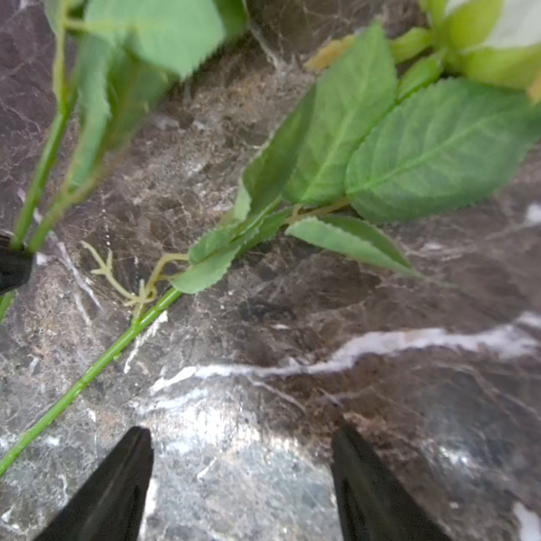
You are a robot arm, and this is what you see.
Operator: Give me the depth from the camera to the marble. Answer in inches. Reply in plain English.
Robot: From the viewpoint of this photo, the marble is 4.0 inches away.
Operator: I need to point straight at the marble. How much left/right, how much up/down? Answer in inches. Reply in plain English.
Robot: Centering the claw on the marble means moving it 3.5 inches to the right and 0.5 inches up.
